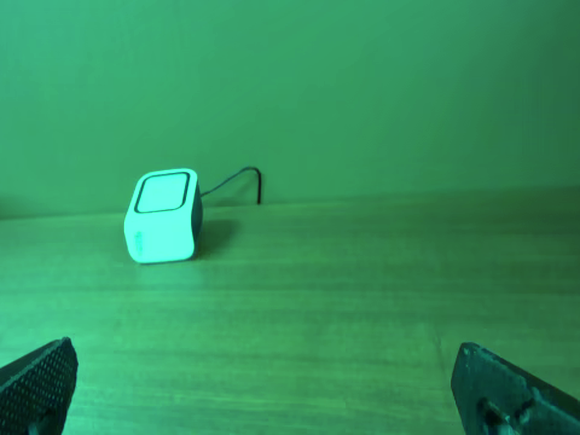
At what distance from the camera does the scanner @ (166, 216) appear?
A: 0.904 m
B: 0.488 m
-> B
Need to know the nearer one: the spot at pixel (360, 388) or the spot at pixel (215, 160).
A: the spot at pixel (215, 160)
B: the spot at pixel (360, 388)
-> B
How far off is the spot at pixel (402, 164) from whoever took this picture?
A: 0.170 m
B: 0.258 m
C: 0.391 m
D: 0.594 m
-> D
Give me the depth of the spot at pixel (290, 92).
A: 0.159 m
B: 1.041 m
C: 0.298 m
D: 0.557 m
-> D
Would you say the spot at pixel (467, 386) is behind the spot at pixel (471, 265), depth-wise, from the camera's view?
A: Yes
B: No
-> B
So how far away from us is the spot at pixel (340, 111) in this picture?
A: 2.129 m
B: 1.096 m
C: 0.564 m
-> C
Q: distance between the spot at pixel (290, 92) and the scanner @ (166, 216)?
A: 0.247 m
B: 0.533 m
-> A
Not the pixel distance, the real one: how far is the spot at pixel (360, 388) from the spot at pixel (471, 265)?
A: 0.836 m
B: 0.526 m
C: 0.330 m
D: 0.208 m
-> D
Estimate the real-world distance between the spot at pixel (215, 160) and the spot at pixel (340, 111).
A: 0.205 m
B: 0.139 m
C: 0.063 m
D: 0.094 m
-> A
